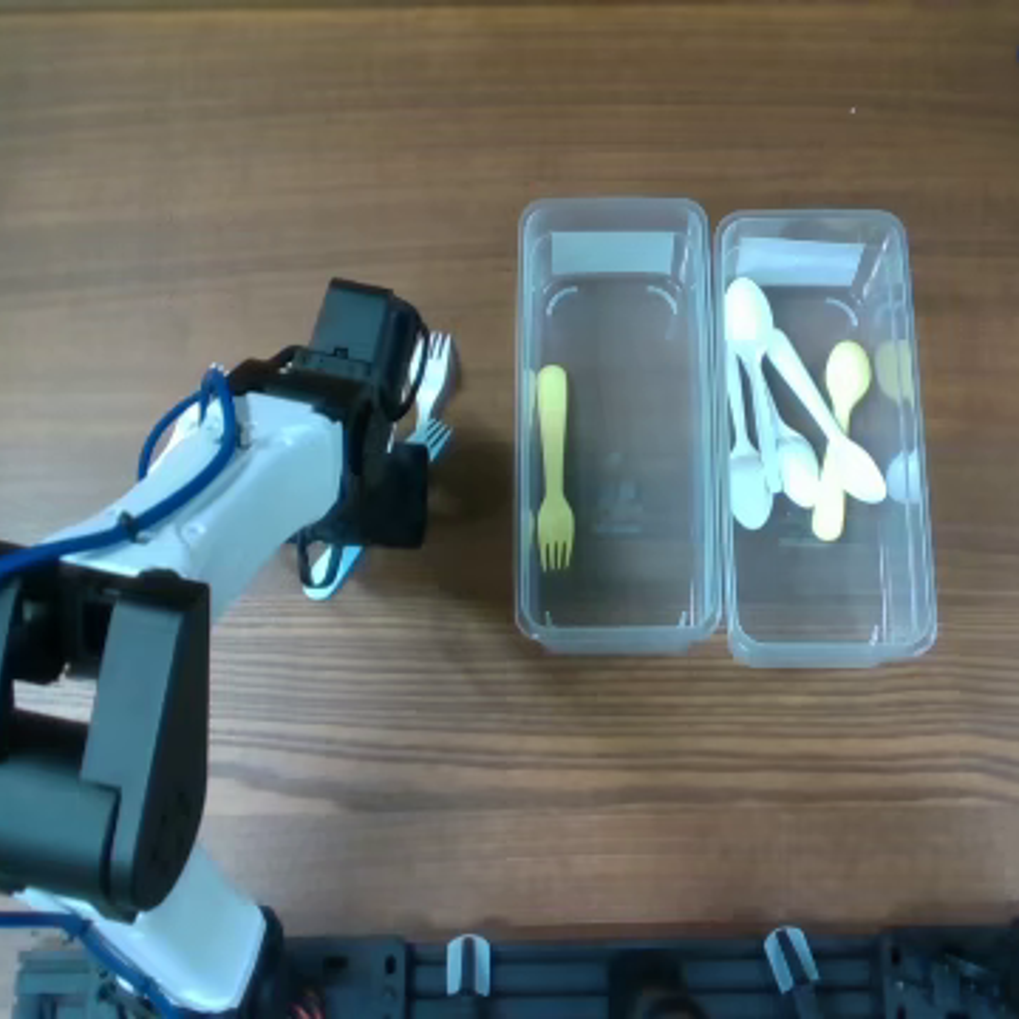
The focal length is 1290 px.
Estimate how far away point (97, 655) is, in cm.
49.6
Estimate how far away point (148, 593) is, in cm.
46.1
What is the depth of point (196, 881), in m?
0.591
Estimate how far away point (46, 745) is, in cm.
47.0
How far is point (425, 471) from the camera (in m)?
0.838
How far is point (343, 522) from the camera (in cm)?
79.3
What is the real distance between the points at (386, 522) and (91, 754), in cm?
38.4
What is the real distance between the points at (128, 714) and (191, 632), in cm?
3.5
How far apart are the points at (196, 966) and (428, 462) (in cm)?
34.4
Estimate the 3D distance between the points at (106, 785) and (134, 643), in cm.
5.3
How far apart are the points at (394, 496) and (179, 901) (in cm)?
32.3
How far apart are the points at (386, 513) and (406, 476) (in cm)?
2.7
